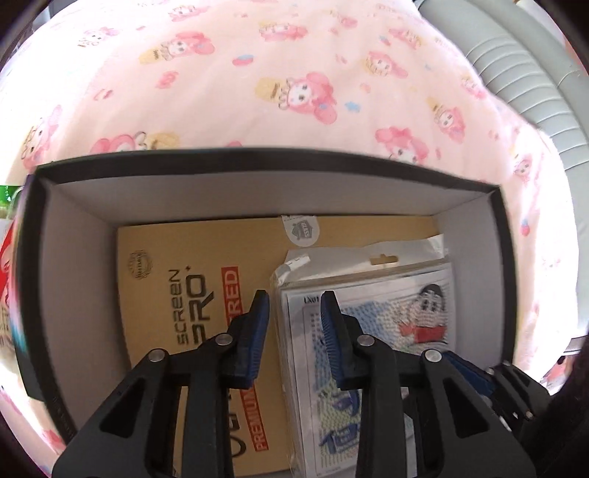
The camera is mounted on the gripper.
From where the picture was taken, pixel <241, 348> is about 7.6 centimetres away.
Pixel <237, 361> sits 7.0 centimetres from the camera.
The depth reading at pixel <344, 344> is 7.9 centimetres.
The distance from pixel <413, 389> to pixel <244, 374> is 6.3 centimetres.
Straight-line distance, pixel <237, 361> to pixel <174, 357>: 2.6 centimetres.
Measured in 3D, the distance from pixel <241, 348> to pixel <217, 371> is 1.4 centimetres.
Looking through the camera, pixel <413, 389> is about 6.3 centimetres away.
